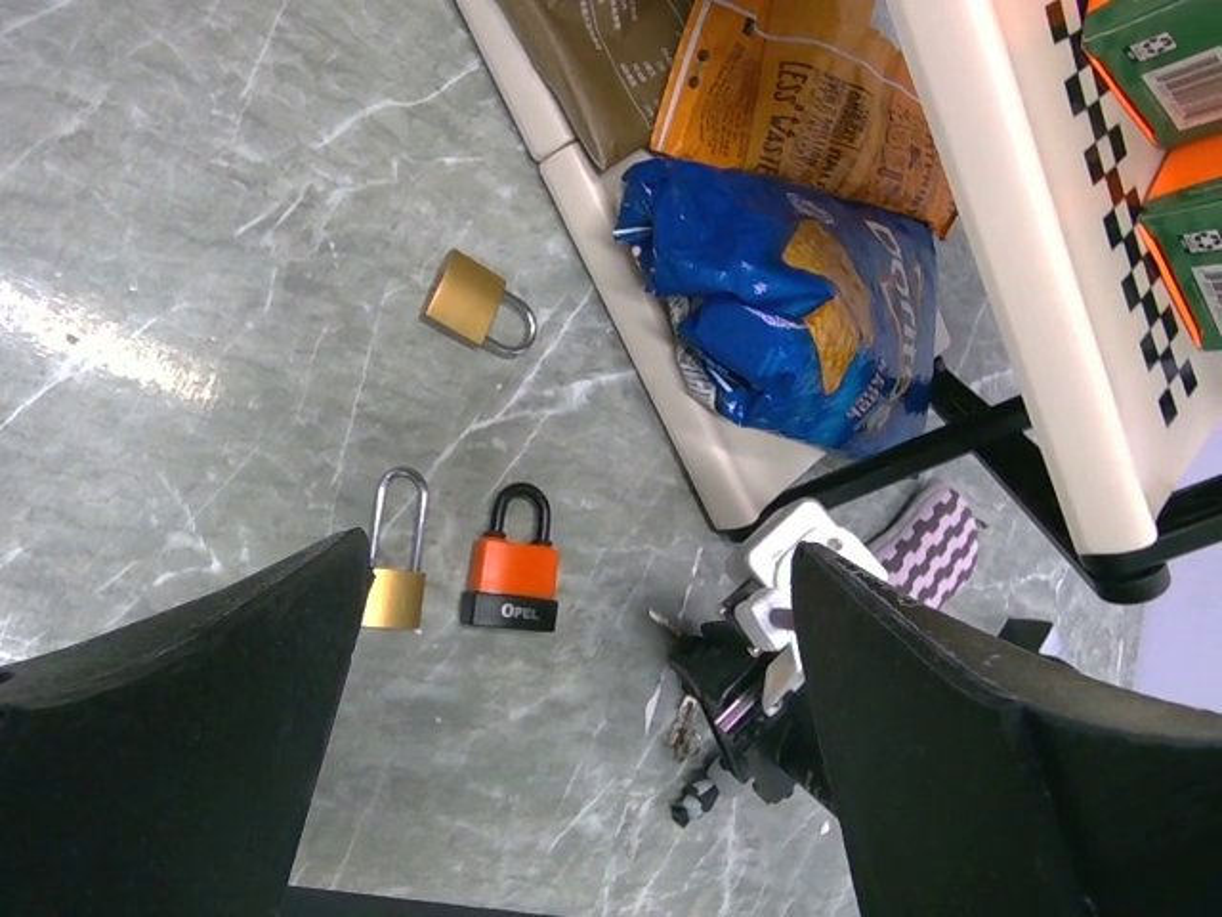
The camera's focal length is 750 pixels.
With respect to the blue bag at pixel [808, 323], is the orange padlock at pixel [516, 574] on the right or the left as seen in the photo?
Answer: left
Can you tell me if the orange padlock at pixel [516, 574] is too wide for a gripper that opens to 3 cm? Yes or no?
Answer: yes
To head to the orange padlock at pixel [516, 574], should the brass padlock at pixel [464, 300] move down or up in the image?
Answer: down
